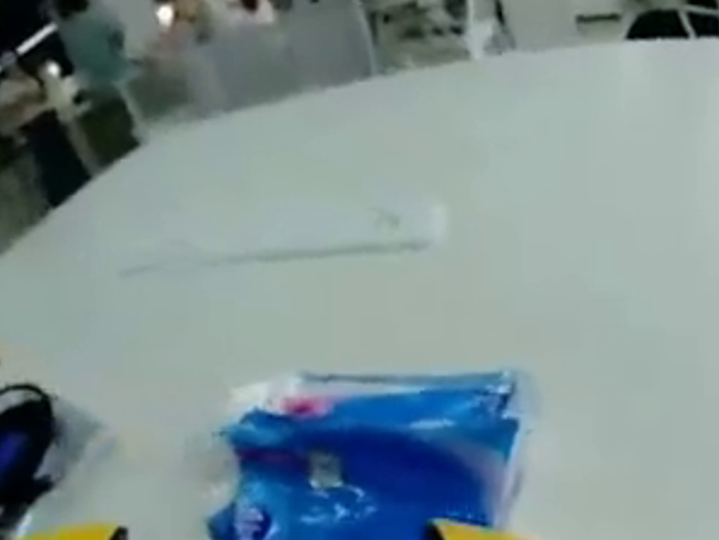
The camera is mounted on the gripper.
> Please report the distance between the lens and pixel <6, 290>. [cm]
56.9 centimetres
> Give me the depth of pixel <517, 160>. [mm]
446 millimetres
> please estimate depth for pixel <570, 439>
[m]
0.204 metres
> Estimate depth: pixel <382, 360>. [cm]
28.1 centimetres
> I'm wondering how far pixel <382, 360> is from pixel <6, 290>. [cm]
56.5 centimetres
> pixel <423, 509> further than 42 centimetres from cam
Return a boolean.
False
